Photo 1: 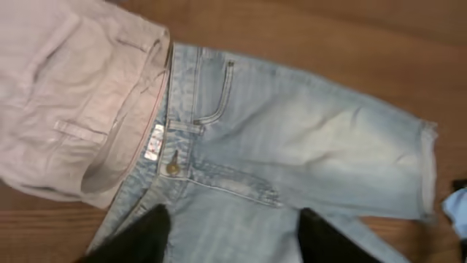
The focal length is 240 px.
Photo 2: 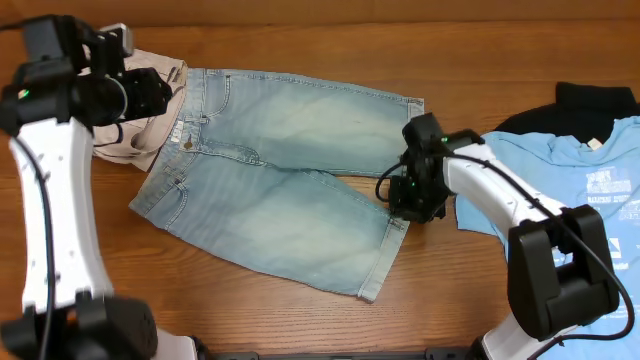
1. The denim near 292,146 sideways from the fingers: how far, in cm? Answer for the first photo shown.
9.9 centimetres right
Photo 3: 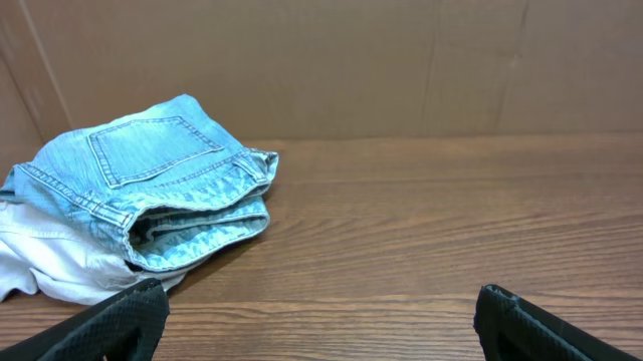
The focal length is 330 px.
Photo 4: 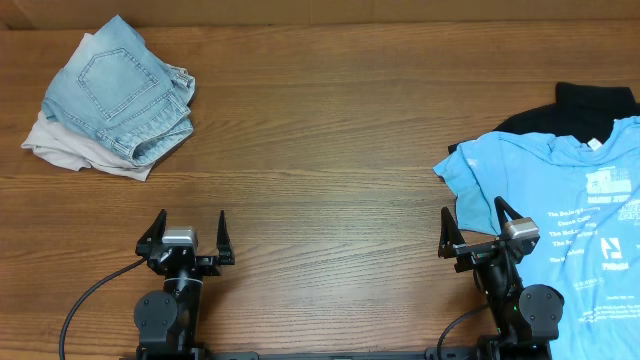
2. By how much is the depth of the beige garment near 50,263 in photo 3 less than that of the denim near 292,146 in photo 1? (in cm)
10.7 centimetres
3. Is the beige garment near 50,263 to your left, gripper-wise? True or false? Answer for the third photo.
true
